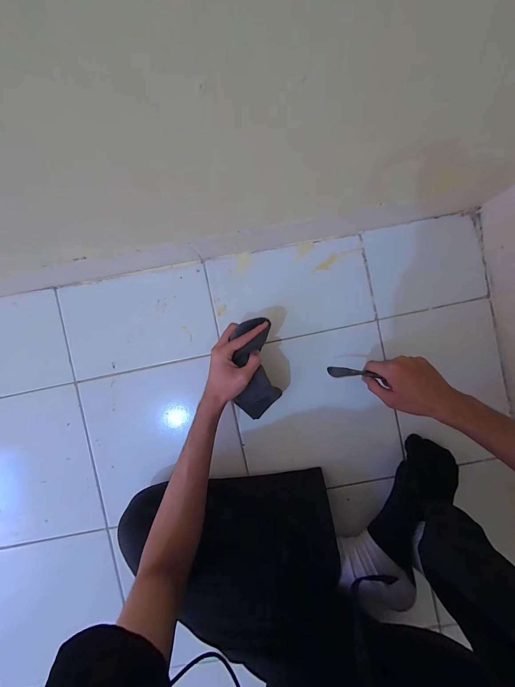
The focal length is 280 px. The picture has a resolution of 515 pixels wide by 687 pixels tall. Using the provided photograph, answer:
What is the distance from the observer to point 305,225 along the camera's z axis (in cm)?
51.6

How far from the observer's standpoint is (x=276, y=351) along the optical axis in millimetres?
538

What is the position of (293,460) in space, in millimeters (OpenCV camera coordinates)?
(68, 222, 535)

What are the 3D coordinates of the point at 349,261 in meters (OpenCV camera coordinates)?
(0.170, -0.153, 0.523)

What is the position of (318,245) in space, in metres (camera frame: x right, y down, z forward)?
(0.114, -0.182, 0.524)

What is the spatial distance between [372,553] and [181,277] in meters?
0.588

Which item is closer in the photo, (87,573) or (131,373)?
(131,373)

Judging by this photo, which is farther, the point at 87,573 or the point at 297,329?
the point at 87,573

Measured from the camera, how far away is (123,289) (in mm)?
542

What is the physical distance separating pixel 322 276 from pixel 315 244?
0.200ft

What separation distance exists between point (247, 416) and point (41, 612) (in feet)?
2.160

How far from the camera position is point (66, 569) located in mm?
662

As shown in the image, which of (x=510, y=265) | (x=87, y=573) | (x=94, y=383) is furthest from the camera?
(x=87, y=573)

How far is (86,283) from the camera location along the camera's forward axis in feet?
1.790

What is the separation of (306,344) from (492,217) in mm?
381

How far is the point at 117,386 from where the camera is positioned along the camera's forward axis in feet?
1.826

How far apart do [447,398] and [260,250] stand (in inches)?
15.01

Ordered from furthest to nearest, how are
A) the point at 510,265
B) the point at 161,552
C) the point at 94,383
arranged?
the point at 94,383, the point at 510,265, the point at 161,552

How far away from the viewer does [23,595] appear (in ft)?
2.023

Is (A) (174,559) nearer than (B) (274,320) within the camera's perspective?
Yes

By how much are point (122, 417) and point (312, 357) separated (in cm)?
39.1

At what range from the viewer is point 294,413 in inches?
21.16

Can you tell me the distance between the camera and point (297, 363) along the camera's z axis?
538 mm
